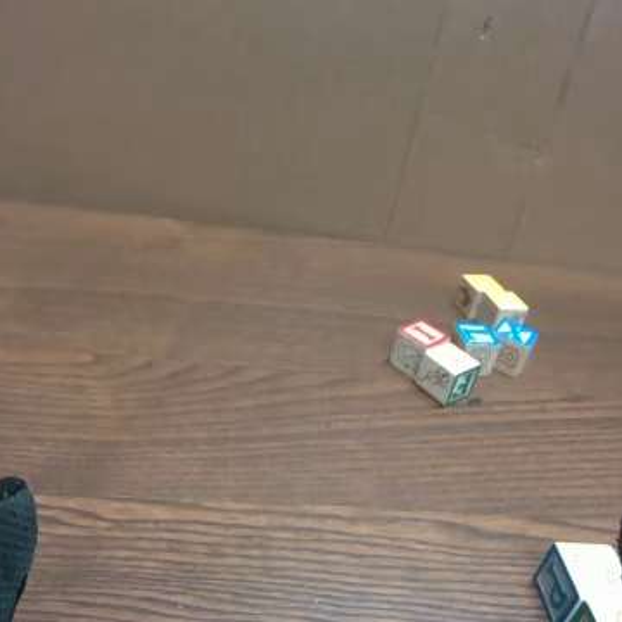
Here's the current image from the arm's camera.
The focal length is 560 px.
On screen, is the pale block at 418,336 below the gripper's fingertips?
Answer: no
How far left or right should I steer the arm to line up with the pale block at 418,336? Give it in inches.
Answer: 2.9 to the right
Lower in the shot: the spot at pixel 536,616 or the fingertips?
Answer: the spot at pixel 536,616
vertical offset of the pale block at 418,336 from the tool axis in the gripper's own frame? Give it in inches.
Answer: 5.0 down
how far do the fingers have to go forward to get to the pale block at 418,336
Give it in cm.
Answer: 29.3
